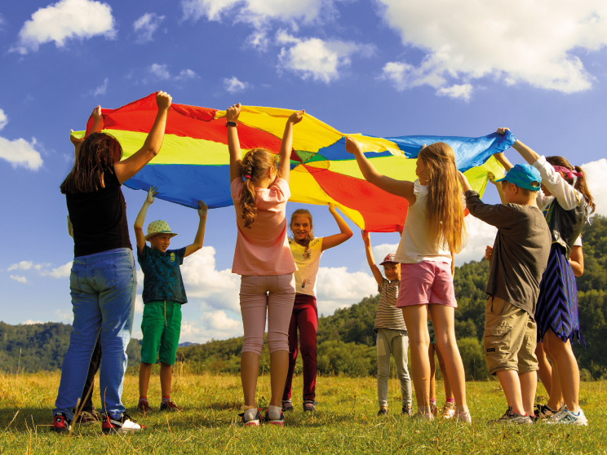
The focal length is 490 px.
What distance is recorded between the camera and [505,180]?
3.36 m

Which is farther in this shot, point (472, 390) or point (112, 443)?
point (472, 390)

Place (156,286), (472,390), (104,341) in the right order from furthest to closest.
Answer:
(472,390)
(156,286)
(104,341)

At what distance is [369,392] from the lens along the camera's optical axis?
703cm

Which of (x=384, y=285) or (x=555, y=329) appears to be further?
(x=384, y=285)

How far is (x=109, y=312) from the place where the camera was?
123 inches

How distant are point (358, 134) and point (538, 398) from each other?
369 centimetres

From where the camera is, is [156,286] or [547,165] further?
[156,286]

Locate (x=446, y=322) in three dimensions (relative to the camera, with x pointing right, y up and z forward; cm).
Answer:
(91, -60, 313)

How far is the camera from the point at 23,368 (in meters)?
7.91

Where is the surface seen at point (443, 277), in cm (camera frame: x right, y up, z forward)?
(90, -32, 317)

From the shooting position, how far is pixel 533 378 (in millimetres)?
3150

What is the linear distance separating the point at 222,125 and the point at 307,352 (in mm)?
2343

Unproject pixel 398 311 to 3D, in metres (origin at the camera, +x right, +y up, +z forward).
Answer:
(0.93, -0.82, 4.79)

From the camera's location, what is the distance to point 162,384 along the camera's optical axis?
4.54m

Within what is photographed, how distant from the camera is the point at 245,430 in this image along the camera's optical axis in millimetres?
2746

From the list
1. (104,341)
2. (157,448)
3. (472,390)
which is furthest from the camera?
(472,390)

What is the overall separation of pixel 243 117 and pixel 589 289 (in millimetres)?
61731

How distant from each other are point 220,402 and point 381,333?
6.00 ft

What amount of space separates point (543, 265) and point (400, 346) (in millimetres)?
1823

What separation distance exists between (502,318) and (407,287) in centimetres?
61

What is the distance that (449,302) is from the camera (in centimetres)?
316

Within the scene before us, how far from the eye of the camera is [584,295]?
50.0 meters
